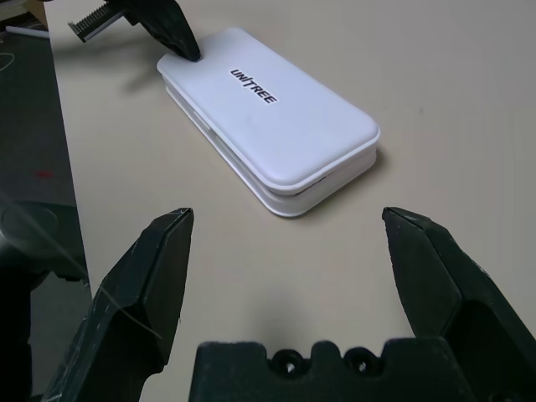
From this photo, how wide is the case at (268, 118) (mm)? 88 mm
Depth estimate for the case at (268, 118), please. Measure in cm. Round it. 22 cm
